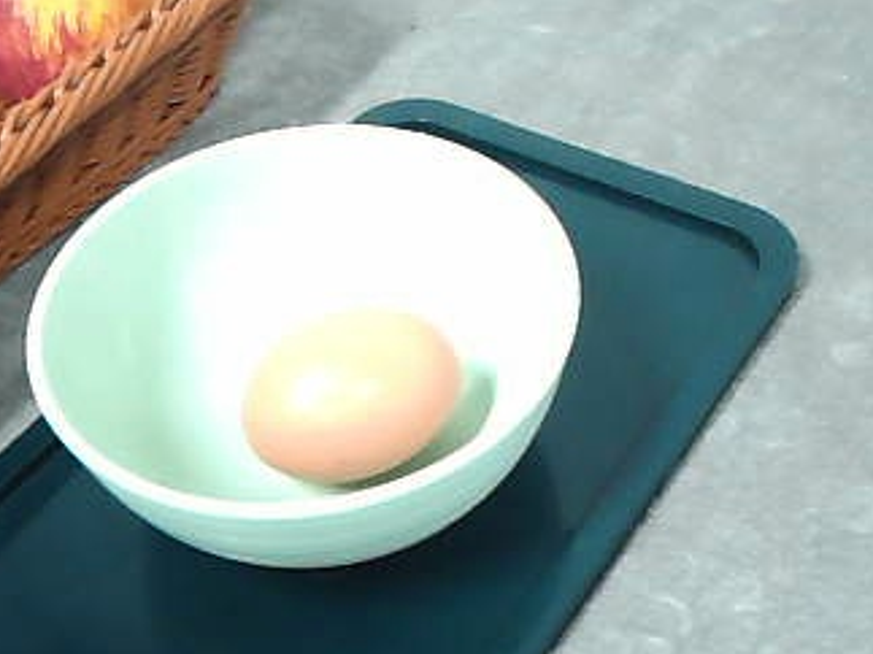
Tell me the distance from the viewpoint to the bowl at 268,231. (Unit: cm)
Roughly 33.8 centimeters.
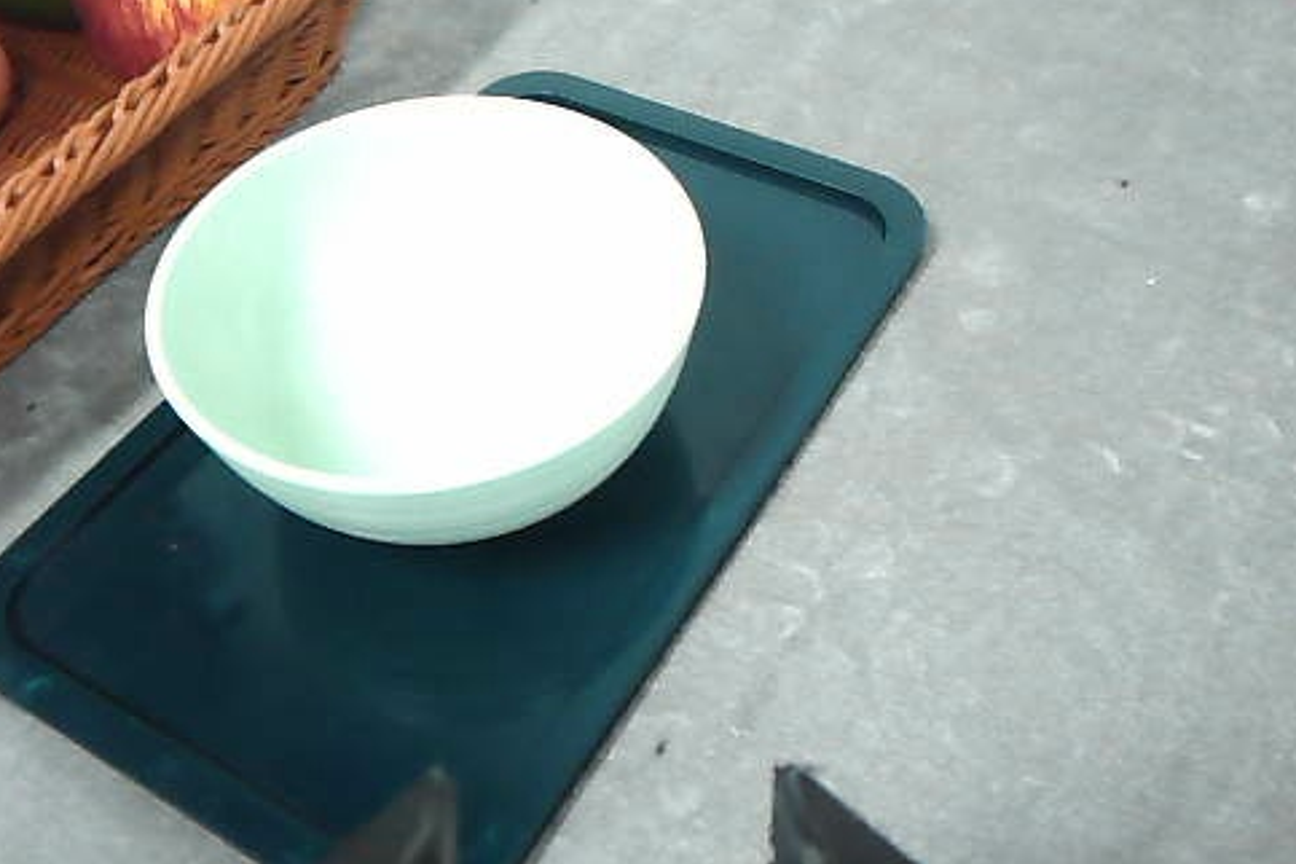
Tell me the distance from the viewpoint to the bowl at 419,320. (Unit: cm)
Roughly 34.1 centimeters.
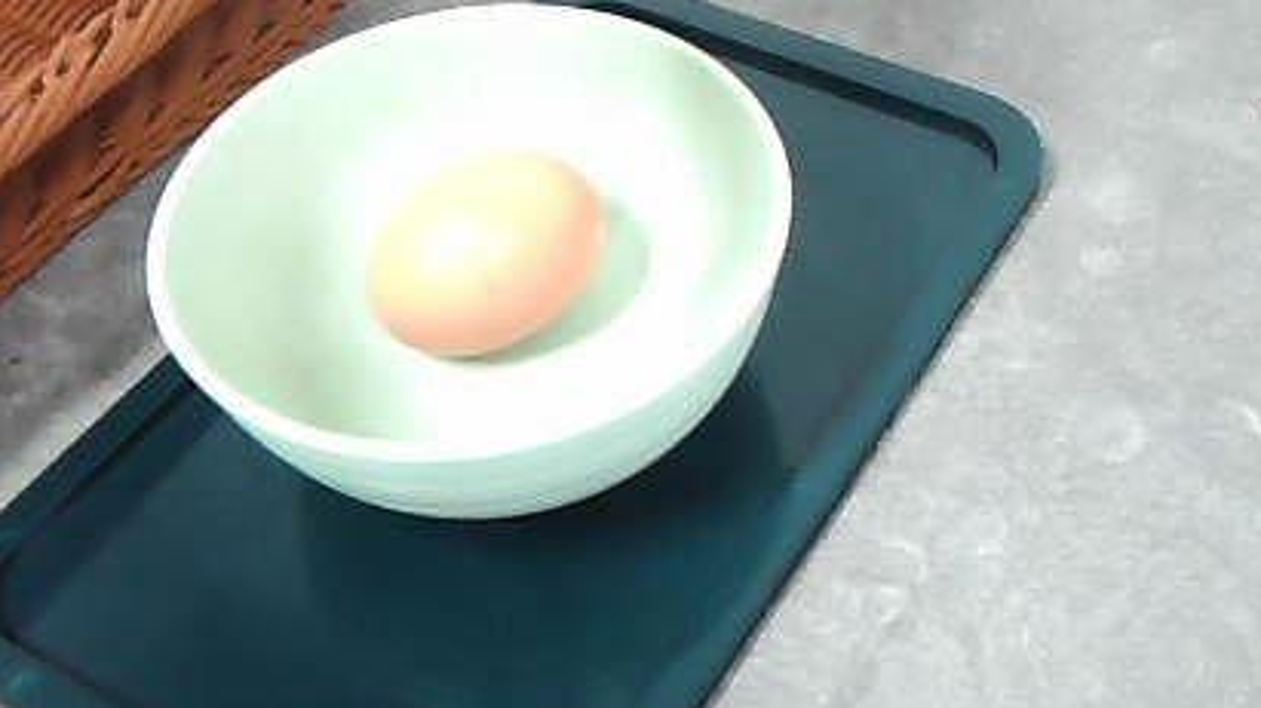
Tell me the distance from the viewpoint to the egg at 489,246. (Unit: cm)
Roughly 32.0 centimeters.
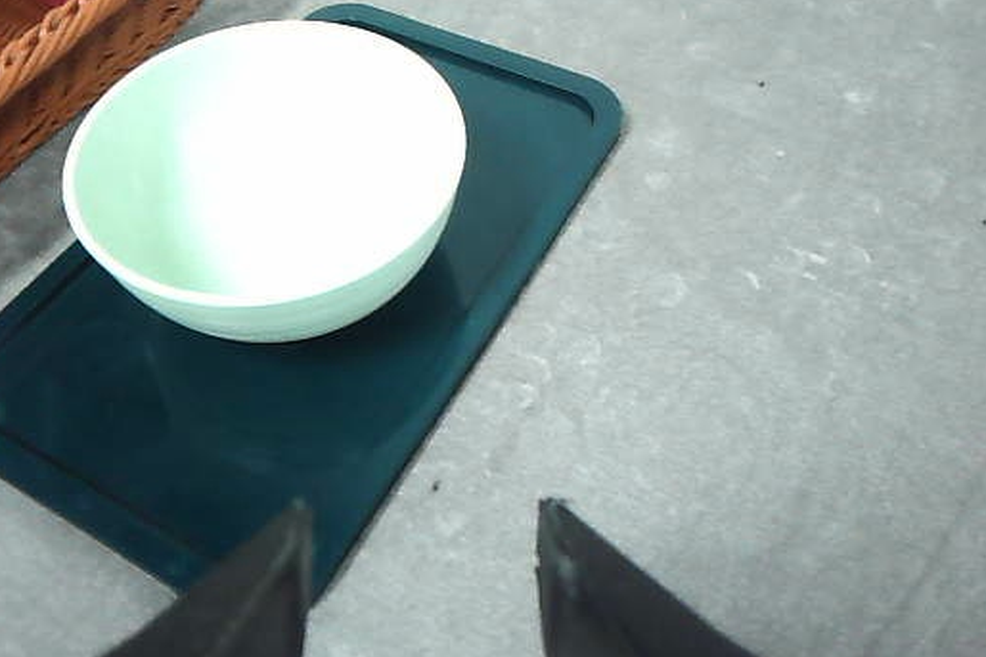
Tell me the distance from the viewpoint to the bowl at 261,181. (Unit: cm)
Roughly 33.9 centimeters.
